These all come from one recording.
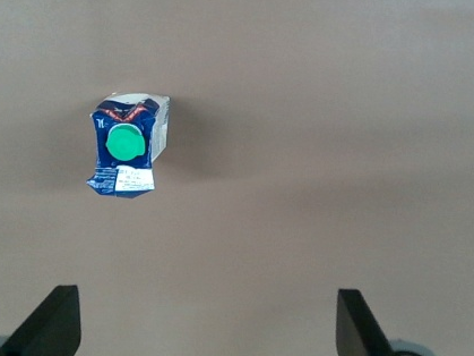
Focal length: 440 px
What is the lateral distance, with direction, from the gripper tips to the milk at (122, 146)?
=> left by 0.095 m
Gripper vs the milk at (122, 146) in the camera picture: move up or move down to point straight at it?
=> up
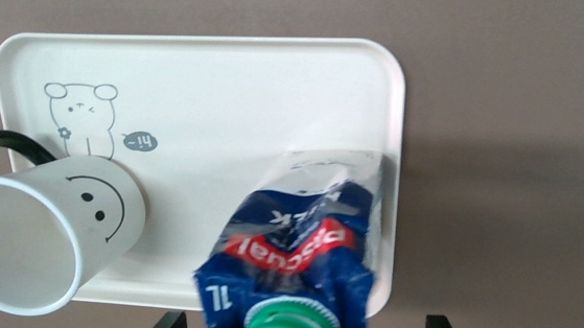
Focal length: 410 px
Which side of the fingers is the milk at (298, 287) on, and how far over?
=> left by 0.002 m
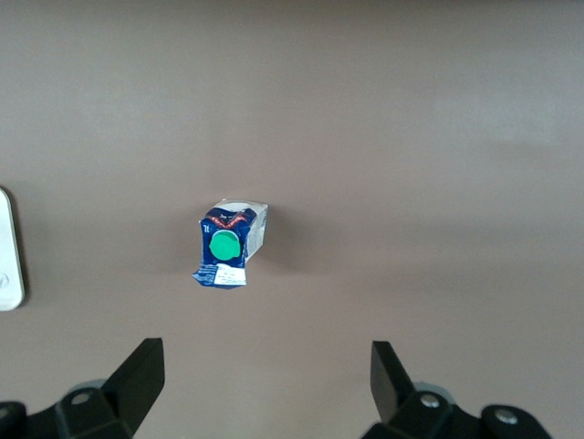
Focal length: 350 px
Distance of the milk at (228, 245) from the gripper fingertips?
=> approximately 0.245 m
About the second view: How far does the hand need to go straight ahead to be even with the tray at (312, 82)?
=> approximately 0.143 m
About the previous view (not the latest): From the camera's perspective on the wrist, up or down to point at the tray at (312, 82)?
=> up
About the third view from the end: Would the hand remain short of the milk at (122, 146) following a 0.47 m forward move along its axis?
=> no
